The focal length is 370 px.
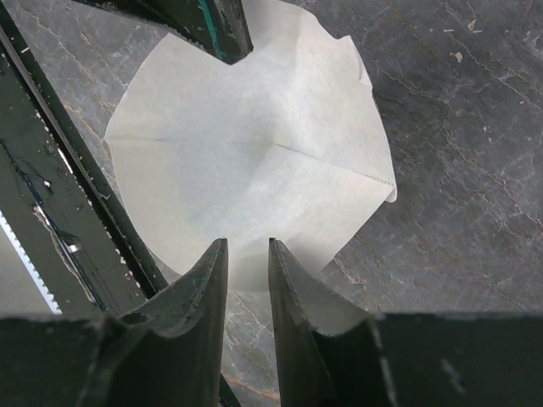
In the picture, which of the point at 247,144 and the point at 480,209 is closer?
the point at 247,144

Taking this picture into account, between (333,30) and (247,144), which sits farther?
(333,30)

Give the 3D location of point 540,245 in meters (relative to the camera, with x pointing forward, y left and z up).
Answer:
(0.326, -0.232, -0.036)

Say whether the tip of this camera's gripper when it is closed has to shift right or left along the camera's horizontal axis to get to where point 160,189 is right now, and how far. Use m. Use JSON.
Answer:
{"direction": "left", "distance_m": 0.037}

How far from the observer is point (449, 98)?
0.319 metres

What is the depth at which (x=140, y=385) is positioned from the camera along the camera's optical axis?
41 millimetres

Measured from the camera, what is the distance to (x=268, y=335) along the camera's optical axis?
388 millimetres

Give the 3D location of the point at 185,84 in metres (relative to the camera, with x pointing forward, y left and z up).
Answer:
(0.140, 0.034, 0.046)

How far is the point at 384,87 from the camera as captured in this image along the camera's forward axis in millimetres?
327

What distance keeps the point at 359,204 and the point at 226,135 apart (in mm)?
62

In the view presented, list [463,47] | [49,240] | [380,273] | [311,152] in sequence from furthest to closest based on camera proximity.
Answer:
[49,240] → [380,273] → [463,47] → [311,152]

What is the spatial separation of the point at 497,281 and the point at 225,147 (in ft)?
0.988

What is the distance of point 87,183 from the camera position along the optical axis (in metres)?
0.407

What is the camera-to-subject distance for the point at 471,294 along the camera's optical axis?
34.3 centimetres

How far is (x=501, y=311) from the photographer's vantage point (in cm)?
34.1

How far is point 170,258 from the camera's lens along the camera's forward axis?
14.8cm

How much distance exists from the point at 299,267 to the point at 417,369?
79 millimetres

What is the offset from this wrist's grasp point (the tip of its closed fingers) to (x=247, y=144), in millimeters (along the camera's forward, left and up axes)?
(8, 1, 43)

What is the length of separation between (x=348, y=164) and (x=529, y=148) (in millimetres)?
262

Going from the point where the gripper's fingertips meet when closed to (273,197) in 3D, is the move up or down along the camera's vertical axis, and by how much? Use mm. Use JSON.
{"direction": "up", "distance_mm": 20}

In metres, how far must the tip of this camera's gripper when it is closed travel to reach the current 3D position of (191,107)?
0.061

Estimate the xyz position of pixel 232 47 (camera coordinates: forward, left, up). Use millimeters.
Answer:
(127, 14, 55)

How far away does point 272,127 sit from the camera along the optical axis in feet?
0.495

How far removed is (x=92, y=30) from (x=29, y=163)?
16.8 cm

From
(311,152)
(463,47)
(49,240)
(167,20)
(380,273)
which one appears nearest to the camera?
(167,20)

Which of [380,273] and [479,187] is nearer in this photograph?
[479,187]

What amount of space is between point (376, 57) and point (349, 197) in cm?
23.6
